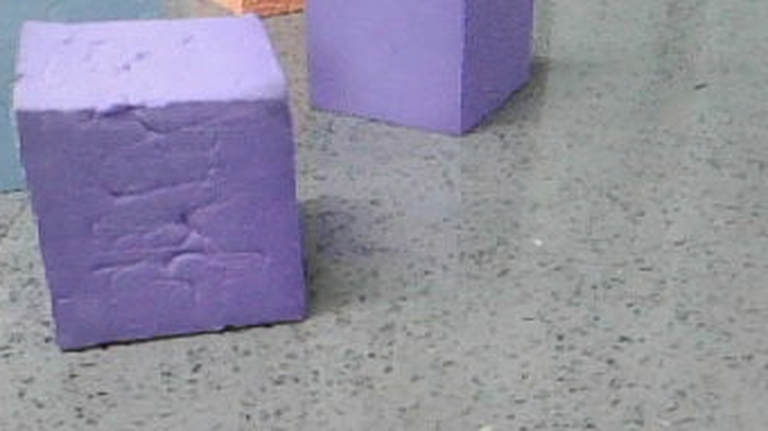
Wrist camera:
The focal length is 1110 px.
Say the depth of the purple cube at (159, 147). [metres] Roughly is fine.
0.24 metres
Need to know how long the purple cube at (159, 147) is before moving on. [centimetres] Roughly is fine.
8 centimetres
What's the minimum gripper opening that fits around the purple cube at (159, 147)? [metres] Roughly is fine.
0.06 metres
